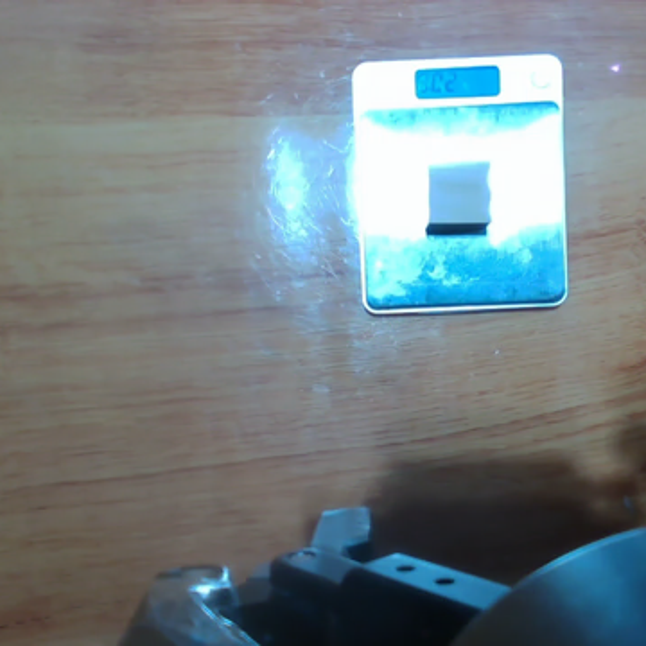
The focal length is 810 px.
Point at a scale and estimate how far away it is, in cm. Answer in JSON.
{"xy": [458, 162], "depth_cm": 40.8}
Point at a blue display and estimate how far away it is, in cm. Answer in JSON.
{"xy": [462, 81], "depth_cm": 41.2}
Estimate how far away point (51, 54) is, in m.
0.423
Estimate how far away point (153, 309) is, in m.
0.426
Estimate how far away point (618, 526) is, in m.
0.428
